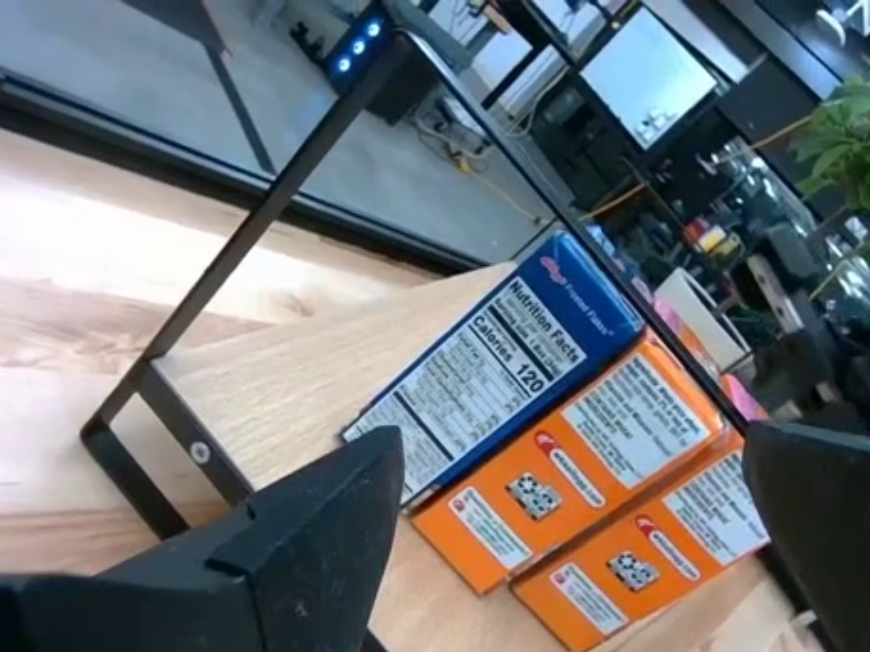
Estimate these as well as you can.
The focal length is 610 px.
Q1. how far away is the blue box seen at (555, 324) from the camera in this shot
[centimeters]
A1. About 19.3 cm

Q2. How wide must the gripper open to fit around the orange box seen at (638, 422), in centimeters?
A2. About 4.0 cm

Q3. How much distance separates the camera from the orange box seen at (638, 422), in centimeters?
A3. About 19.5 cm

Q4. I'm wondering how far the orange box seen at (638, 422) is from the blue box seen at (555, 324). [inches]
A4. About 1.6 in

